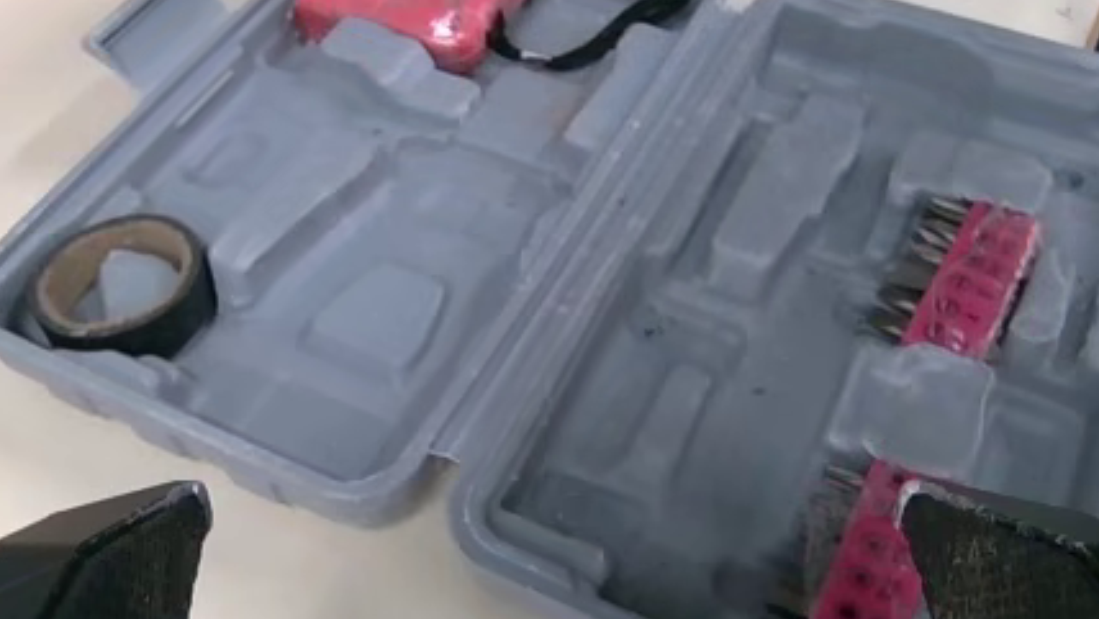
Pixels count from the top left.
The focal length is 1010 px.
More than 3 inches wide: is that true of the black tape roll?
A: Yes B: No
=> B
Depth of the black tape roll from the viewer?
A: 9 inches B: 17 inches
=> A
